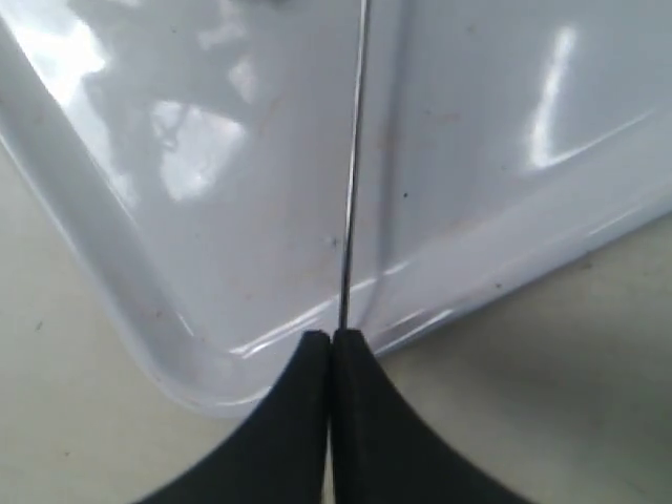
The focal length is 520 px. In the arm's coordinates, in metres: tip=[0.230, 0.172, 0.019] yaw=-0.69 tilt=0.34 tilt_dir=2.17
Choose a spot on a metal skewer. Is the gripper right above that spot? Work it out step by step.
Metal skewer: at (358, 110)
Going straight down, the gripper lands at: (359, 325)
Gap right in the picture ≈ -0.004 m
Gap up in the picture ≈ 0.058 m
Picture right, in the arm's axes = (cos(yaw), sin(yaw)) = (cos(-0.69), sin(-0.69)) = (0.771, -0.637)
Picture up, in the arm's axes = (-sin(yaw), cos(yaw)) = (0.637, 0.771)
Move = gap right · picture right + gap up · picture up = -0.004 · (0.771, -0.637) + 0.058 · (0.637, 0.771) = (0.034, 0.047) m
Goal = tip + move = (0.230, 0.172) + (0.034, 0.047) = (0.264, 0.219) m
Length of the move = √(0.034² + 0.047²) = 0.058 m
Lined up (within 0.02 m)? 0.058 ≥ 0.02, so no
